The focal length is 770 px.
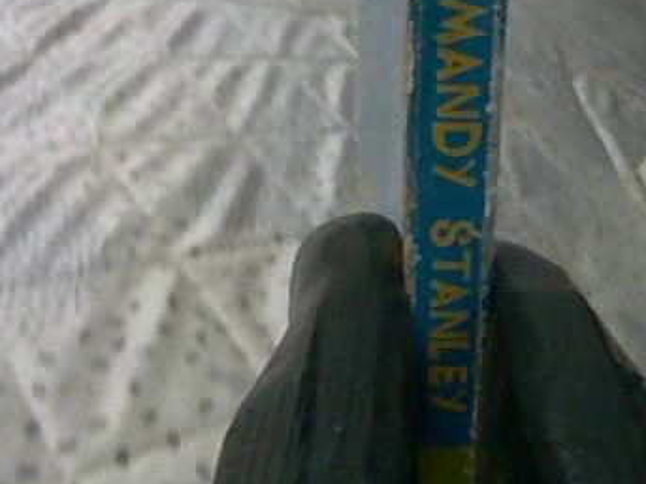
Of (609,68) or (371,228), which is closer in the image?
(371,228)

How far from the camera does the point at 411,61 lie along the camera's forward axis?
6.9cm

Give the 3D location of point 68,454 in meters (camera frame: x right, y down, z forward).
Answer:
(-0.098, 0.083, 0.310)

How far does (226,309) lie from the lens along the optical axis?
396 millimetres

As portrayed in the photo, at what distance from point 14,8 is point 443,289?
55.3cm

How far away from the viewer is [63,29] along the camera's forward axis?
55.0 centimetres

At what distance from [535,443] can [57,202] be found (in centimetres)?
38.5

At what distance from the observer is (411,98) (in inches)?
2.83

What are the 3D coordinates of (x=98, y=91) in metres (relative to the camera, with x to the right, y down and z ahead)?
(-0.144, -0.098, 0.506)

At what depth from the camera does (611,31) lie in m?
1.027

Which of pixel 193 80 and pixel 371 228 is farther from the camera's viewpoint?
pixel 193 80

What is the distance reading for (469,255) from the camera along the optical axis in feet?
0.245

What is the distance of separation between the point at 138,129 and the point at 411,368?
1.446ft

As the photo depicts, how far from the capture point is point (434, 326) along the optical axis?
79 millimetres

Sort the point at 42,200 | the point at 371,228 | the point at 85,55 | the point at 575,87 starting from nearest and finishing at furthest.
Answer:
the point at 371,228 < the point at 42,200 < the point at 85,55 < the point at 575,87

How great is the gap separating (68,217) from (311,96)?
0.248m

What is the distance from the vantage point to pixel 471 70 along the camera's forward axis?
0.069m

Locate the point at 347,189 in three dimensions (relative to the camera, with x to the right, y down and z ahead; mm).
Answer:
(17, -35, 516)

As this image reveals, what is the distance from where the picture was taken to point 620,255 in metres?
0.580

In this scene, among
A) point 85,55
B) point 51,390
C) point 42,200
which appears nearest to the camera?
point 51,390

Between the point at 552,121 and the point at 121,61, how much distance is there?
1.339 feet

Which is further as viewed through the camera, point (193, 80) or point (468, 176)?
point (193, 80)

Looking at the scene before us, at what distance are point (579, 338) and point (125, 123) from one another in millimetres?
450
